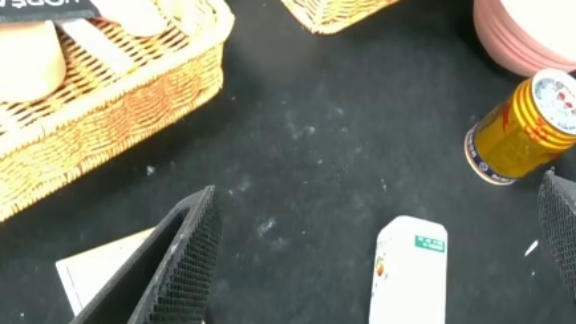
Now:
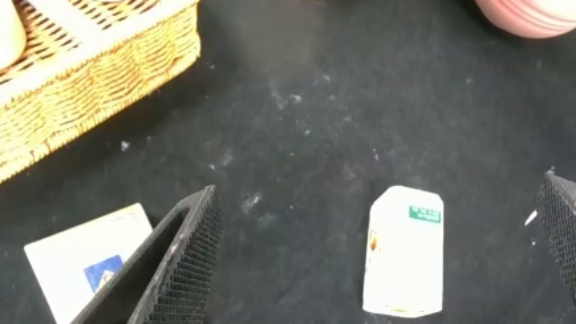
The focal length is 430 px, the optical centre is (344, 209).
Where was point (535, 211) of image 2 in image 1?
[535, 243]
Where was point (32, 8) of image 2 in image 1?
[72, 41]
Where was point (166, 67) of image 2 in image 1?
[191, 98]
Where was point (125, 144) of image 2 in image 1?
[150, 168]
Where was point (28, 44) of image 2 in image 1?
[67, 74]
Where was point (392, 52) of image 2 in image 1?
[401, 88]
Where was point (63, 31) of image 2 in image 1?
[98, 62]
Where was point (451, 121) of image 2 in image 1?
[456, 155]
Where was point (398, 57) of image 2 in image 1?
[407, 93]
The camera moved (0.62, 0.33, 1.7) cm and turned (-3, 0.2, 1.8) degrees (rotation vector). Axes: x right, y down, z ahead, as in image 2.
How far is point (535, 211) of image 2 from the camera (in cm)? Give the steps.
Same point in image 1: (535, 243)
Lens distortion: small
Without the rotation = (535, 243) rotated by (3, -0.2, -1.8) degrees = (533, 214)
Disparity in y = 214 - 211 = 3 px, too small to triangulate
Estimated depth ≈ 37.1 cm
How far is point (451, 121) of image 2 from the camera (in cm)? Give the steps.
Same point in image 1: (456, 155)
Lens distortion: small
Without the rotation = (456, 155) rotated by (3, -0.2, -1.8) degrees = (453, 129)
Disparity in y = 129 - 121 = 8 px, too small to triangulate
Estimated depth ≈ 37.5 cm
